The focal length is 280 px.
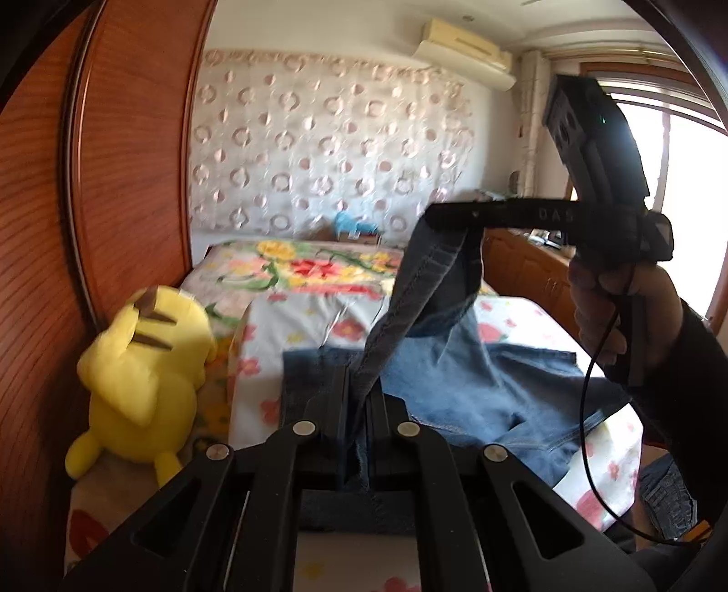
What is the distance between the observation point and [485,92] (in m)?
1.61

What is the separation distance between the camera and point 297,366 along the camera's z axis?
291 millimetres

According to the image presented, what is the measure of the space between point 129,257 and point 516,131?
271.8 centimetres

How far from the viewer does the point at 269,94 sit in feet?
4.74

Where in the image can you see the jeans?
(477, 392)

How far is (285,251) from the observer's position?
1.30m

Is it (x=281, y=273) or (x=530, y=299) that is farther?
(x=530, y=299)

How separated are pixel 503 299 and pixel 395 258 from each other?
0.91m

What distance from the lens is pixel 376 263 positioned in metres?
1.36

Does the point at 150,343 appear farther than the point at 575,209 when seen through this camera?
Yes

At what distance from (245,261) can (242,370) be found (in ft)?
3.00

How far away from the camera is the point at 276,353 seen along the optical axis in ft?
1.15

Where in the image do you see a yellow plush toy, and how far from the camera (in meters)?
(145, 364), 0.366 meters

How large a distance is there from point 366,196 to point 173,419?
1941mm

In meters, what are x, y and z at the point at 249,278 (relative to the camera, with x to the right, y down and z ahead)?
(-0.394, -0.104, 0.985)

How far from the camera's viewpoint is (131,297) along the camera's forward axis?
1.446ft

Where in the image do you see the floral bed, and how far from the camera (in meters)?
(281, 319), 0.415 meters

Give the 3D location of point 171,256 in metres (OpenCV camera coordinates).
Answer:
(-0.713, -0.195, 0.907)

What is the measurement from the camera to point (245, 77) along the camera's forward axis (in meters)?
1.33

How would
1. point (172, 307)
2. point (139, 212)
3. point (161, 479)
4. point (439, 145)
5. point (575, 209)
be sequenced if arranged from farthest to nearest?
1. point (439, 145)
2. point (139, 212)
3. point (172, 307)
4. point (161, 479)
5. point (575, 209)
